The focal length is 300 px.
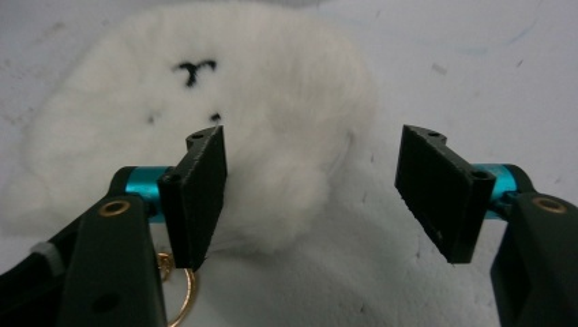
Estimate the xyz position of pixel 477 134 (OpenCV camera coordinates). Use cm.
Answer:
(7.9, -1.2, 12.3)

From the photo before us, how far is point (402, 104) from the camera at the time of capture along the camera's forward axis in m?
0.14

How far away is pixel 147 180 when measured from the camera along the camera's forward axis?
0.08 meters

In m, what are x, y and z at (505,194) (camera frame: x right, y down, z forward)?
(0.055, 0.008, 0.075)

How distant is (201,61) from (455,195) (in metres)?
0.14

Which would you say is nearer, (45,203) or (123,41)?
(45,203)

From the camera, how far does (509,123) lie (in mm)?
124

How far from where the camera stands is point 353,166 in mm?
125

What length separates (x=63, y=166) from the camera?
141 mm

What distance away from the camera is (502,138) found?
12.1 centimetres

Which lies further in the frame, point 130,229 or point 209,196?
point 209,196

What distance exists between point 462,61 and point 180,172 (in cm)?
14.2

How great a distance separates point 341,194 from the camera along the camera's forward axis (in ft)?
0.39

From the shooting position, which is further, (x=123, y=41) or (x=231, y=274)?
(x=123, y=41)

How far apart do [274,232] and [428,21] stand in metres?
0.14

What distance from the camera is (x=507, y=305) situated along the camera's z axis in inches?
2.44

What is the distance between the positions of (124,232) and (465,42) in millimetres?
170
